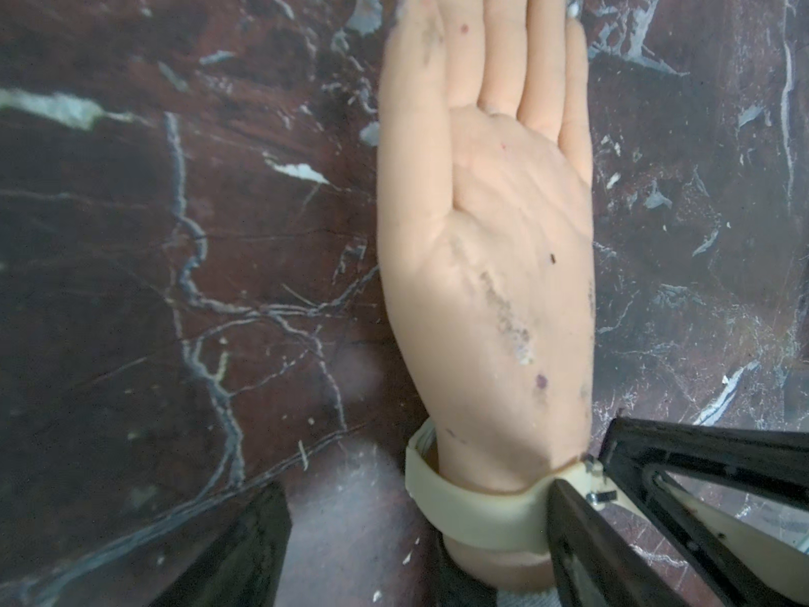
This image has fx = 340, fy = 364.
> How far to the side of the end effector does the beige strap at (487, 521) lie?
0.8 inches to the right
